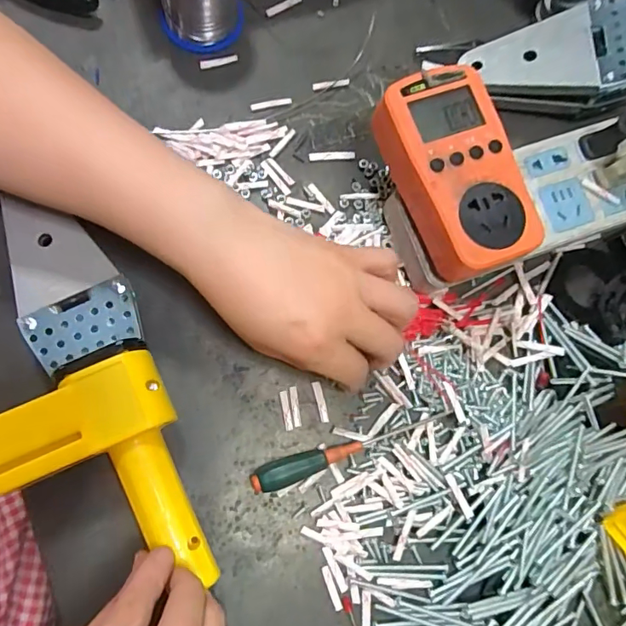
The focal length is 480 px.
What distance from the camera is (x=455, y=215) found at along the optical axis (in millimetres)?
308

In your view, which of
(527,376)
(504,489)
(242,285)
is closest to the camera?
(242,285)

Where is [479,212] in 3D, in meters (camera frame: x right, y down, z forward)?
(0.097, -0.059, 0.313)

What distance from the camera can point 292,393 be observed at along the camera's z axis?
0.33 m

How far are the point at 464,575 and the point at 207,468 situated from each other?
18.3 centimetres

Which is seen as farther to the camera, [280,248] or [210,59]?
[210,59]

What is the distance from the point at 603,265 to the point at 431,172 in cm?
17.9

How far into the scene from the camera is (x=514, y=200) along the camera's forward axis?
0.32 meters

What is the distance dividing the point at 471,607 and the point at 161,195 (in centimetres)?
31.8

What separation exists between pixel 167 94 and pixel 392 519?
1.166 ft

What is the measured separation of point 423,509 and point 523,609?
0.283 feet

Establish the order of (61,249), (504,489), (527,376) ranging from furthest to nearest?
(527,376), (504,489), (61,249)

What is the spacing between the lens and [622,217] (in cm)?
37.9

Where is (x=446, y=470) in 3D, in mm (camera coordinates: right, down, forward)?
(89, 109, 335)

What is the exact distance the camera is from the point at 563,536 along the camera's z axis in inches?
12.92

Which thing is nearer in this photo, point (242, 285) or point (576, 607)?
point (242, 285)

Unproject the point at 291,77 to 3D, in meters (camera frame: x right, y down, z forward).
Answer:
(-0.020, -0.183, 0.399)

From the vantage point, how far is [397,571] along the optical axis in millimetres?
312

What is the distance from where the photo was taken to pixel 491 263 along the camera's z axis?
1.007 feet

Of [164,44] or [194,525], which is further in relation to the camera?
[164,44]

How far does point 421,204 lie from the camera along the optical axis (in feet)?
1.05

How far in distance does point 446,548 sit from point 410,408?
0.09 m

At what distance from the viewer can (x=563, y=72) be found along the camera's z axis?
0.40 m
